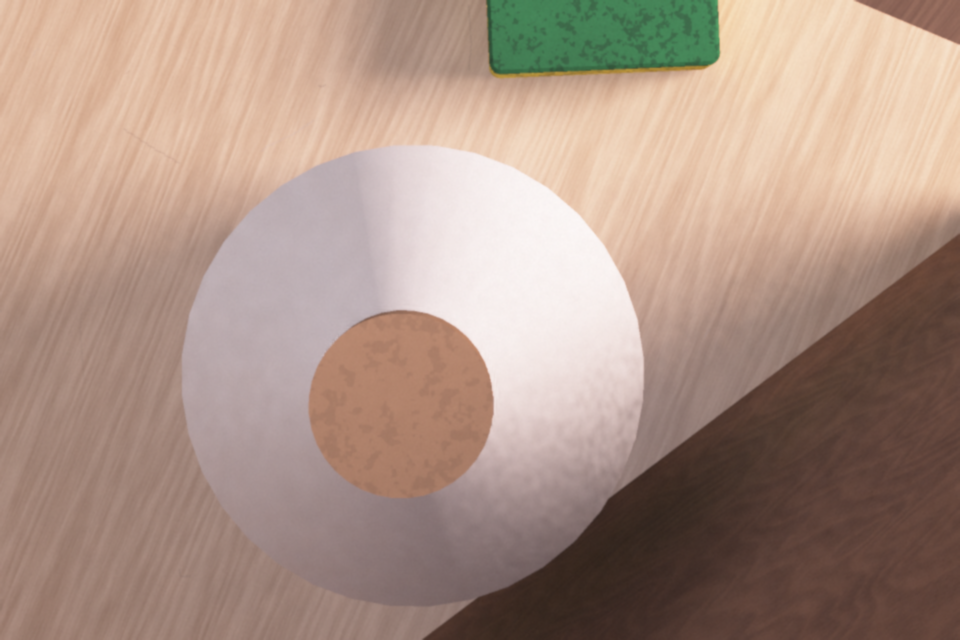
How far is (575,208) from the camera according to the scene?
76.0 cm

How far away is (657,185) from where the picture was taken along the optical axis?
76.0 centimetres

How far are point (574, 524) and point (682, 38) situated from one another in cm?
23.6

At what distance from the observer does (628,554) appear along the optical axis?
645 millimetres

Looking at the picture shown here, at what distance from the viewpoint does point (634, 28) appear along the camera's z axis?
2.393ft

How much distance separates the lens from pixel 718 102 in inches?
29.89

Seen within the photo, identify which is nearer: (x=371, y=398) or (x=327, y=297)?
(x=371, y=398)

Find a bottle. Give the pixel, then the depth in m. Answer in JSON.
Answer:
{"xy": [412, 375], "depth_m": 0.451}

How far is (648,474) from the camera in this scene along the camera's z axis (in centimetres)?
75.1

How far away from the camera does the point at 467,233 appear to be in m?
0.501

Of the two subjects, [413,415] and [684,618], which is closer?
[413,415]

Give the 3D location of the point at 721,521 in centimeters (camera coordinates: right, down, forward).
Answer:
(5.2, 4.3, 59.7)

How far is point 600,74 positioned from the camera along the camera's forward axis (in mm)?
759

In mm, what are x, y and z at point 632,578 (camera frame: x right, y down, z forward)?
(33, 57, 610)

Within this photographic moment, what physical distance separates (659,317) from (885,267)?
63 mm

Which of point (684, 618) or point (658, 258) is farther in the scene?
point (658, 258)

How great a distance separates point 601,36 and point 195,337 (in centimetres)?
23.5

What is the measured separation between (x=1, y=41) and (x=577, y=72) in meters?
0.157
